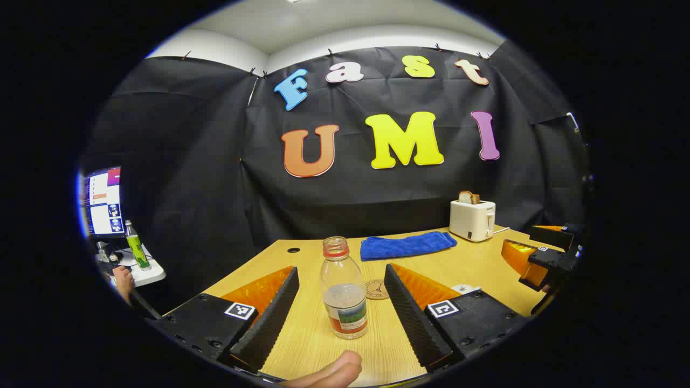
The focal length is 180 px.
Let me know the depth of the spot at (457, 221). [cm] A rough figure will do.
58 cm
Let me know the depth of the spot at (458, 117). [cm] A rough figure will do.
62 cm
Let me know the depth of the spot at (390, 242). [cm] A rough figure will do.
55 cm
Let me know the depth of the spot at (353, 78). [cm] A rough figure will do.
71 cm
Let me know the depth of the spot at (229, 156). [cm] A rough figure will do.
70 cm
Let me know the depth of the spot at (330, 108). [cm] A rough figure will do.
75 cm
